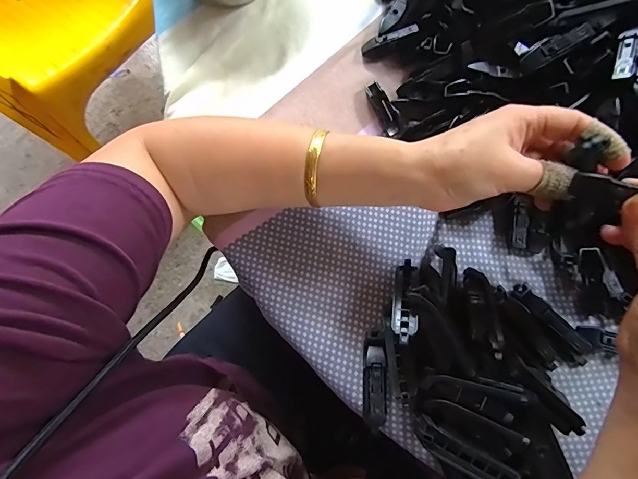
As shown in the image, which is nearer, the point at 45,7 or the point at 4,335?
the point at 4,335

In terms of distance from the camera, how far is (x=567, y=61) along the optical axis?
0.889 feet

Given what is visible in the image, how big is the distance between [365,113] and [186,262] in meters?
0.957

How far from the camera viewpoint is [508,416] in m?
0.238

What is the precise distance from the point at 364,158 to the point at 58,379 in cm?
20.4

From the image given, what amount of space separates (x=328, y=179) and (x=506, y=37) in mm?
192

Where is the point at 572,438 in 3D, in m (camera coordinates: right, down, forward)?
(0.192, 0.150, 0.269)

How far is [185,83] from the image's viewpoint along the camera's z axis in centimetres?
36.1

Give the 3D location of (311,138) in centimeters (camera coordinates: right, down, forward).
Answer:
(-0.4, -7.0, 25.8)

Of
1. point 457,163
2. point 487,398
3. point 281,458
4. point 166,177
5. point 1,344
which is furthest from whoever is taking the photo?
point 281,458

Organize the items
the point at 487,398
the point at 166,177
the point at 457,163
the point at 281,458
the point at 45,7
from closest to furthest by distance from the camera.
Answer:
the point at 457,163 → the point at 487,398 → the point at 166,177 → the point at 281,458 → the point at 45,7

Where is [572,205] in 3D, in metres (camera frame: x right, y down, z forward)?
(0.207, -0.028, 0.288)

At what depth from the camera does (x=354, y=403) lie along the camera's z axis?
28.8 cm

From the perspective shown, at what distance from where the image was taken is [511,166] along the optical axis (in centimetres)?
20.8

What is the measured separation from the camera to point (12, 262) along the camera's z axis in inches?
7.77

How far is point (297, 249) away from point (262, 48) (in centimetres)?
20.4

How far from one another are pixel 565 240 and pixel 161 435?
32.6cm

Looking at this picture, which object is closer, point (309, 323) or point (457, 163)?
point (457, 163)

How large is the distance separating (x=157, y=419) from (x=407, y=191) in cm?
21.2

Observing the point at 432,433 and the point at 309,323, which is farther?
the point at 309,323

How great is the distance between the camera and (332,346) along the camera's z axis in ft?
0.970

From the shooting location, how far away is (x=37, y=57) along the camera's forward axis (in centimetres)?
101.9

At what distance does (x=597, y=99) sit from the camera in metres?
0.268
